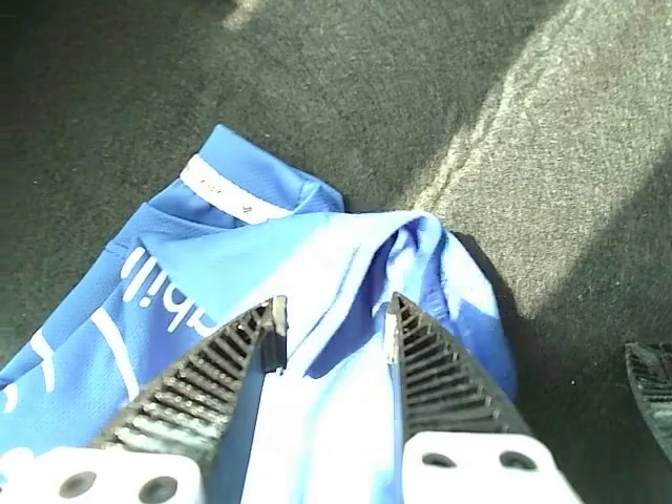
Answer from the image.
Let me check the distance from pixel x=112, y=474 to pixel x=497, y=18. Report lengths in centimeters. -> 20.7 centimeters
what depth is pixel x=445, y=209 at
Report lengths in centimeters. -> 19.0 centimeters
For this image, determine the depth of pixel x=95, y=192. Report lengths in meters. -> 0.204 meters
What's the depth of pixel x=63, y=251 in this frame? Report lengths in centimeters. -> 20.2 centimeters
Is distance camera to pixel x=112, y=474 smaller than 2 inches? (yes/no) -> no
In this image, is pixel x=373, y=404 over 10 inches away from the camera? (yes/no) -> no
